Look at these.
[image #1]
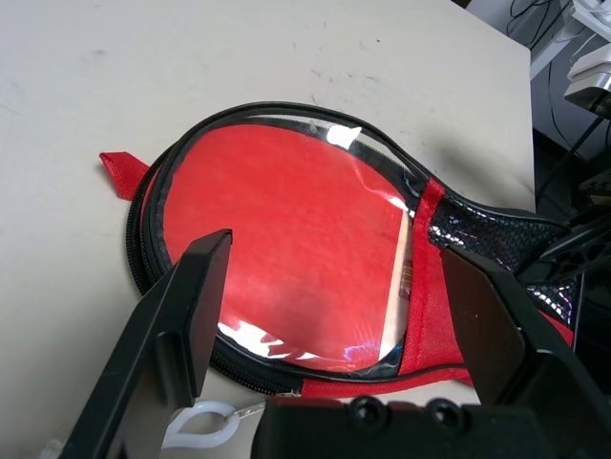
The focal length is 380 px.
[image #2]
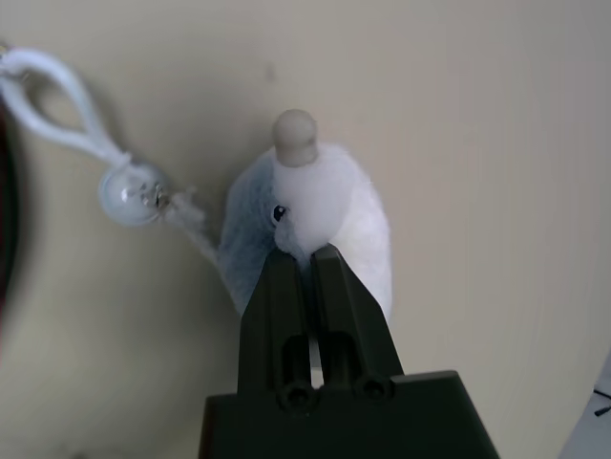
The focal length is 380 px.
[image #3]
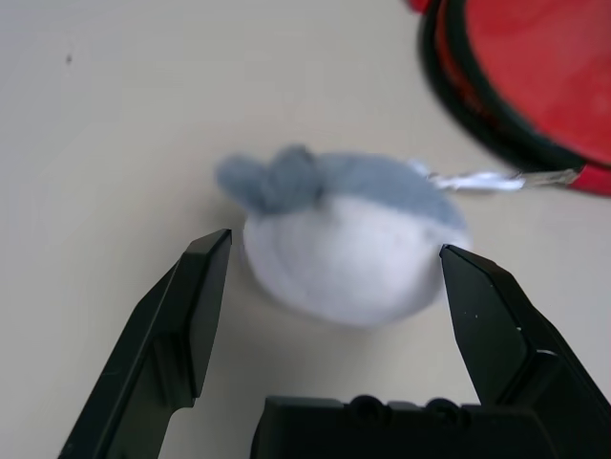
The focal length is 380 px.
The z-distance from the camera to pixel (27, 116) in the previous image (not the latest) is 12.0 cm.
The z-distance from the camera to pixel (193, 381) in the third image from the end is 8.6 cm.
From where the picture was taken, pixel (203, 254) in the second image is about 16.3 cm away.
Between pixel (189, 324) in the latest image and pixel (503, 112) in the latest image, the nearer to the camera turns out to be pixel (189, 324) in the latest image.
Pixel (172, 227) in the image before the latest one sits 15.3 cm from the camera.
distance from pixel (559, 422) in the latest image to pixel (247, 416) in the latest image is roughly 13.8 cm
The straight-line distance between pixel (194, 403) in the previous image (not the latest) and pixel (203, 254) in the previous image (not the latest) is 7.4 cm.
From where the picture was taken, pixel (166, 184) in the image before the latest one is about 14.7 cm away.
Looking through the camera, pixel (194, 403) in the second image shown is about 17.9 cm away.
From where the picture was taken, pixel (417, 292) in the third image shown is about 12.9 cm away.
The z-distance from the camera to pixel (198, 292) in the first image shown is 8.8 cm.
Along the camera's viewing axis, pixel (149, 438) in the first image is 7.4 cm out.
